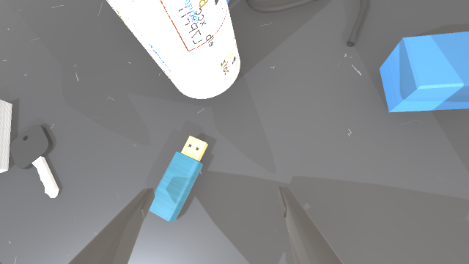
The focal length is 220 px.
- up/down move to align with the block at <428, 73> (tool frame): Up by 5.9 cm
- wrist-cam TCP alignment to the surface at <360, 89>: Right by 8.8 cm; up by 4.3 cm
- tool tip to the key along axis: 4.4 cm
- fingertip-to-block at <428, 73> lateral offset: Right by 10.1 cm
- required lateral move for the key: Left
